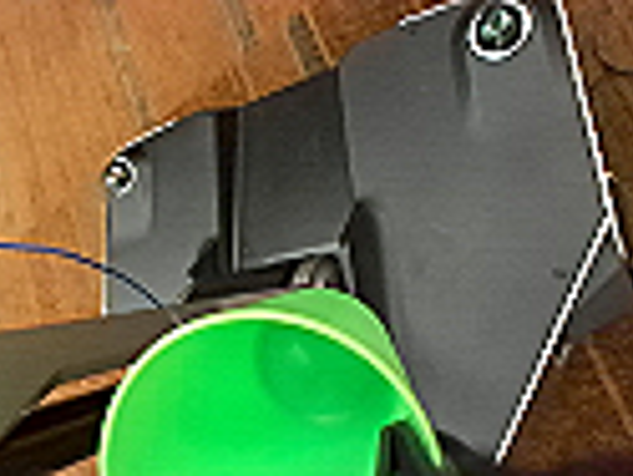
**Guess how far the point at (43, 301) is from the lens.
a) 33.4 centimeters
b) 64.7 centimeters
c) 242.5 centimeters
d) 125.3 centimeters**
d

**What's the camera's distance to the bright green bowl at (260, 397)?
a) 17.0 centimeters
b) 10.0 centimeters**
a

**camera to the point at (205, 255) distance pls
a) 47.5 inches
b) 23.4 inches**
b

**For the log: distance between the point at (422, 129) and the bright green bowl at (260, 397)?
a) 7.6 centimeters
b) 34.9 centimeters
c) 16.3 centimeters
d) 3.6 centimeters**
b

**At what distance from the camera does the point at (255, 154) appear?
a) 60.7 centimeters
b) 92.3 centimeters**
a

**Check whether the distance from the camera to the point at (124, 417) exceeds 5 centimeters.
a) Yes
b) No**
a

